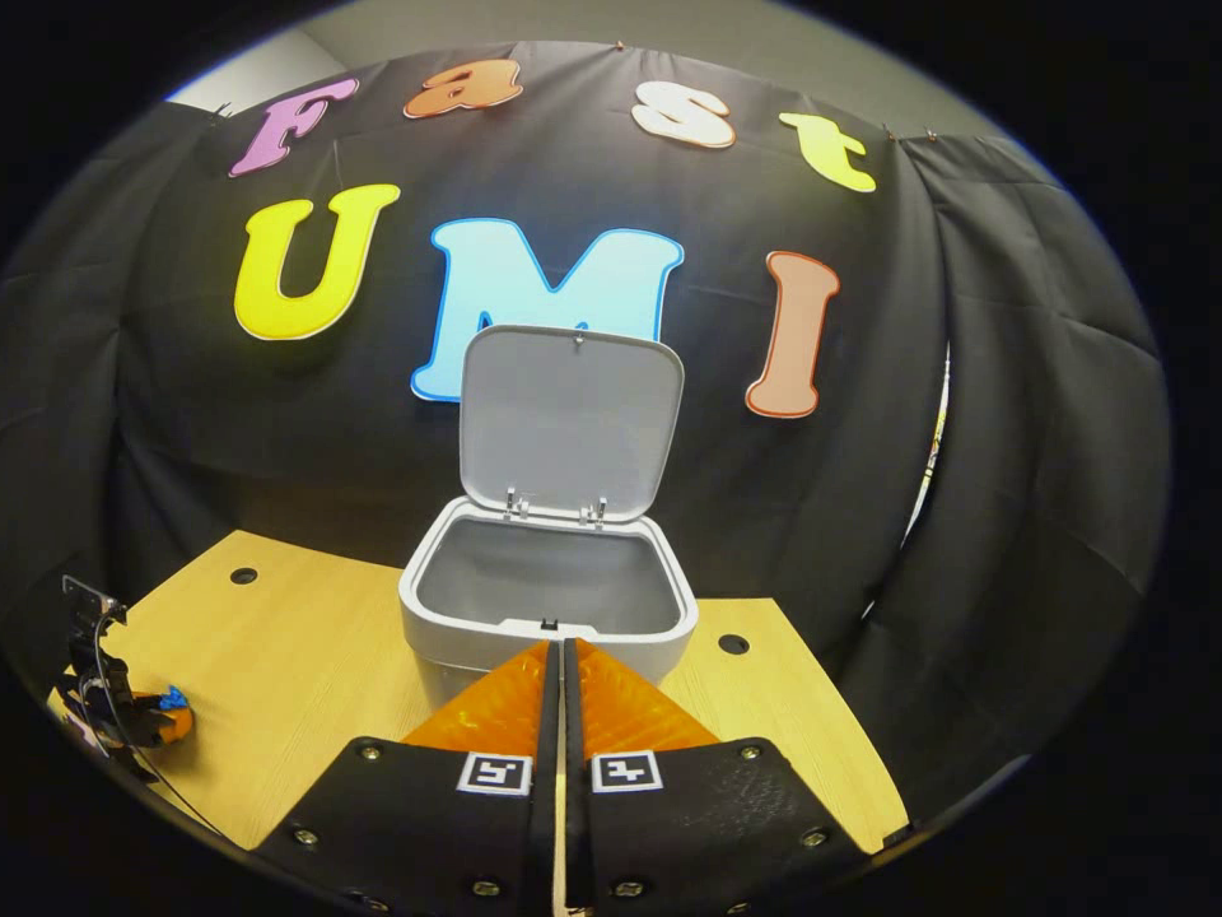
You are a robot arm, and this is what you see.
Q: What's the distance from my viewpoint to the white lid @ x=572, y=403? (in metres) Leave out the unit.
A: 0.346
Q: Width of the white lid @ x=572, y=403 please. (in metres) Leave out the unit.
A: 0.188
